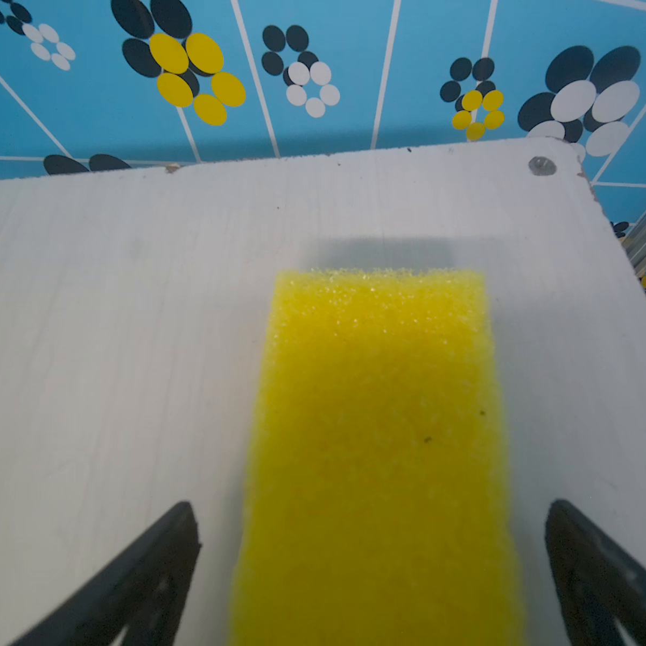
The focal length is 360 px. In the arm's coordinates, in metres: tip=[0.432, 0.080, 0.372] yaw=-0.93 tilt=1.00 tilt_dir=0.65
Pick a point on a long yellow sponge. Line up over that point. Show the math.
Long yellow sponge: pixel (378, 392)
Going straight down, the gripper lands at: (366, 519)
Gap right in the image ≈ 0.004 m
Gap up in the image ≈ 0.028 m
Image right, in the arm's axes = (cos(yaw), sin(yaw)) = (cos(-0.93), sin(-0.93)) = (0.598, -0.802)
Image up, in the arm's axes = (-sin(yaw), cos(yaw)) = (0.802, 0.598)
Move = gap right × image right + gap up × image up = 0.004 × (0.598, -0.802) + 0.028 × (0.802, 0.598) = (0.025, 0.014) m
Target = tip + move = (0.432, 0.080) + (0.025, 0.014) = (0.457, 0.094) m
Length of the move = √(0.025² + 0.014²) = 0.029 m
Lined up to begin with (within 0.02 m)? 0.029 ≥ 0.02, so no
